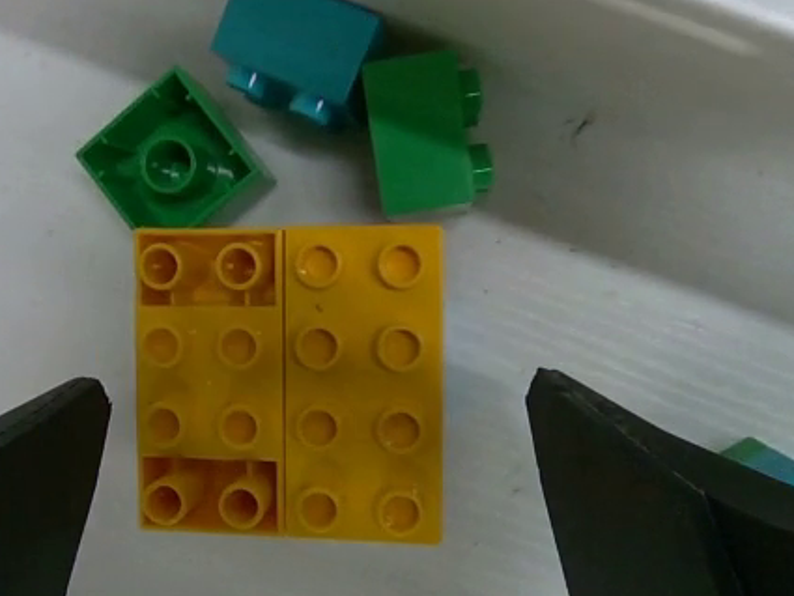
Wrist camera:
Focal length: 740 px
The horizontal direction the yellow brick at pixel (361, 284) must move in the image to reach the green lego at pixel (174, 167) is left.
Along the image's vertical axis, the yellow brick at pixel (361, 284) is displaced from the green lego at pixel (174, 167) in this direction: down.
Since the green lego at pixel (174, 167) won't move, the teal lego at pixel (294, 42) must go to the left in the image to meet it.
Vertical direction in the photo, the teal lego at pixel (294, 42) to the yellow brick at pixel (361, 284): down.
